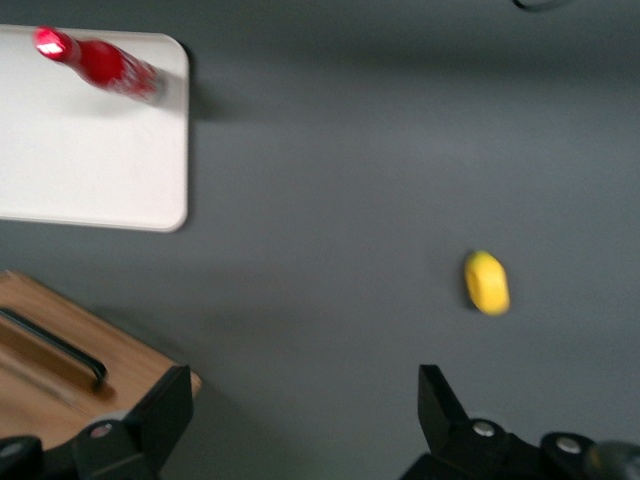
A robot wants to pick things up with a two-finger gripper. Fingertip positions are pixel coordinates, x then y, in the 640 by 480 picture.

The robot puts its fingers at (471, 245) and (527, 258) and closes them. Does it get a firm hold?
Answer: No

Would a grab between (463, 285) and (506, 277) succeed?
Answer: Yes

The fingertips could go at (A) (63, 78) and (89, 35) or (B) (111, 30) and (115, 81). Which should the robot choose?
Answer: A

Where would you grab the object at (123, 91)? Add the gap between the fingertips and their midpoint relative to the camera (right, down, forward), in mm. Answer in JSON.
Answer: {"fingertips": [[72, 26], [73, 77]], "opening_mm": 45, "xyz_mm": [-240, -180, 365]}

